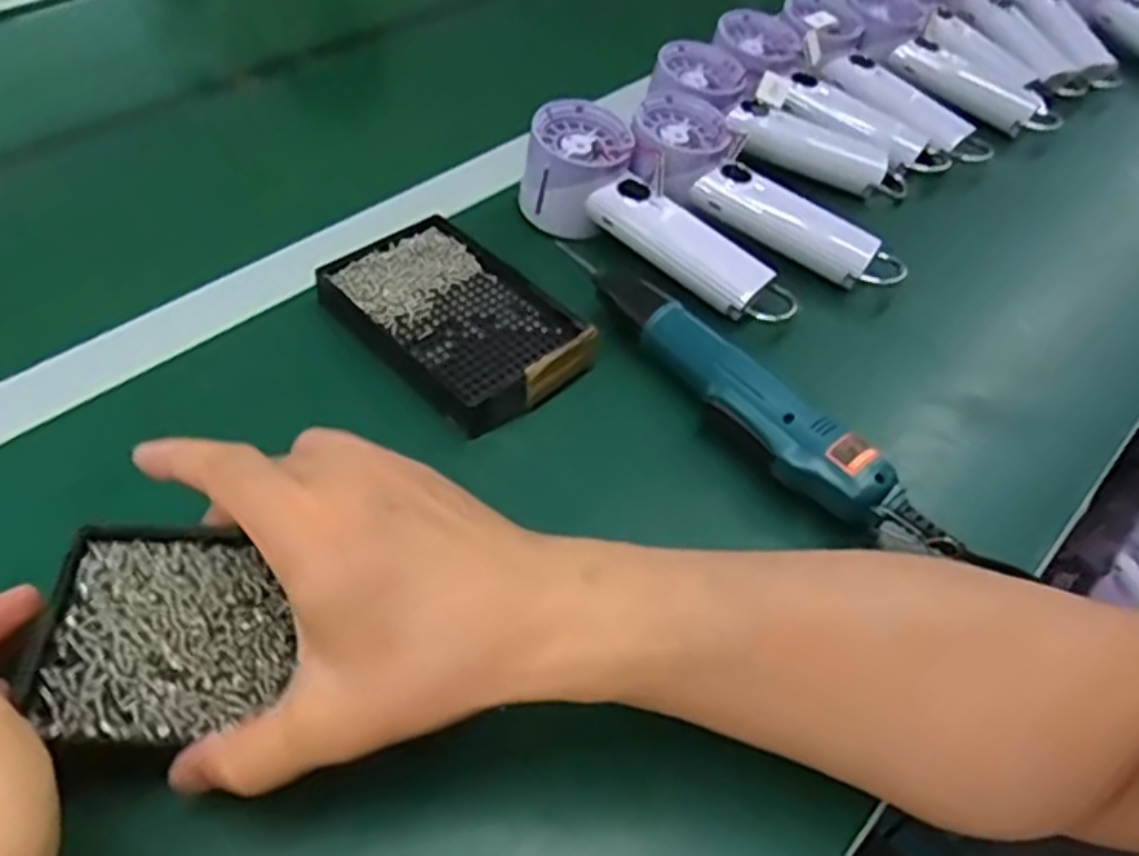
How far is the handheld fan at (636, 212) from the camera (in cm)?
53.8
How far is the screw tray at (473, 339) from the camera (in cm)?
48.1
